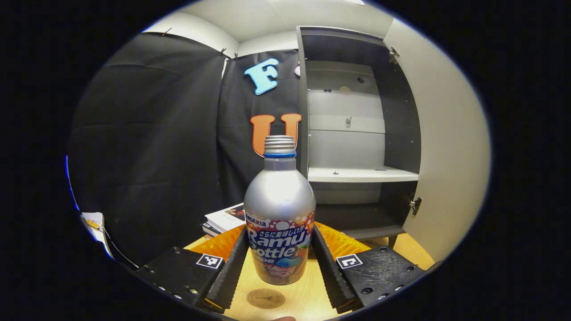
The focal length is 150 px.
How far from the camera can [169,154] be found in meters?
0.58

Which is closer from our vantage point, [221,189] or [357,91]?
[357,91]

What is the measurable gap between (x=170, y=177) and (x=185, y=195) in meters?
0.15

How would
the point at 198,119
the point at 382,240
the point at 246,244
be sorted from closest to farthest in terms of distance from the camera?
the point at 246,244, the point at 382,240, the point at 198,119

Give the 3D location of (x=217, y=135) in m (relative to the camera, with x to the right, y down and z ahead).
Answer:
(-0.447, -0.200, 0.846)

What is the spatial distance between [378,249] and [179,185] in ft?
2.83

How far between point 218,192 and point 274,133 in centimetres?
57.1

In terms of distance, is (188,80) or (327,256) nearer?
(327,256)

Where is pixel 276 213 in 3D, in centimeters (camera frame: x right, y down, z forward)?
(-0.6, 3.9, 8.9)

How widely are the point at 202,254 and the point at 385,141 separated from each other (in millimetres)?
692

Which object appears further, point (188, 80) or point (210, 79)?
point (210, 79)

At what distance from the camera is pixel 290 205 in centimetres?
9.2

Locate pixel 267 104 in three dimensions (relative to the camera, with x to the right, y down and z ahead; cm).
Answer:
(-11.1, -41.4, 82.4)

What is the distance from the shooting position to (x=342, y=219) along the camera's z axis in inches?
16.46

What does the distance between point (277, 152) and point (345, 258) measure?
100mm

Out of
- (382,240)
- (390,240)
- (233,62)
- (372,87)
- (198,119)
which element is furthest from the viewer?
(233,62)

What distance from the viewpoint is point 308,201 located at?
0.10m

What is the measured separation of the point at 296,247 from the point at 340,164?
0.53 m

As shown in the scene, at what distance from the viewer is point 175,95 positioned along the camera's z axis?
54.6cm

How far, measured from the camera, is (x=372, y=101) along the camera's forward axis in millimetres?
516

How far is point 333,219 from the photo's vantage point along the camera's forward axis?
42.6 cm

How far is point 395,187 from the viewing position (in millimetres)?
407

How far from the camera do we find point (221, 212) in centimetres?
48.1
